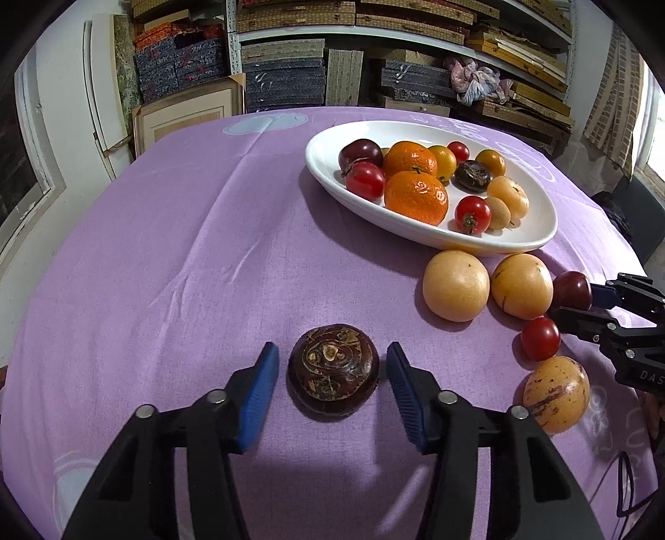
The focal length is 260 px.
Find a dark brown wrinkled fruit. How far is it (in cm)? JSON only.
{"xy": [333, 362], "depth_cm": 10.3}
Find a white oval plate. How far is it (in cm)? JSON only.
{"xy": [536, 229], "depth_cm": 17.3}
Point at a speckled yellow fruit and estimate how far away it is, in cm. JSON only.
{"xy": [456, 280], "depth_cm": 12.9}
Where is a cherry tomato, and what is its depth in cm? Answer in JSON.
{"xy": [472, 212], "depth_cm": 16.2}
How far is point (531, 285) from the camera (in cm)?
12.2
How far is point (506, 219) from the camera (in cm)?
17.3
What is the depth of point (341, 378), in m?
0.100
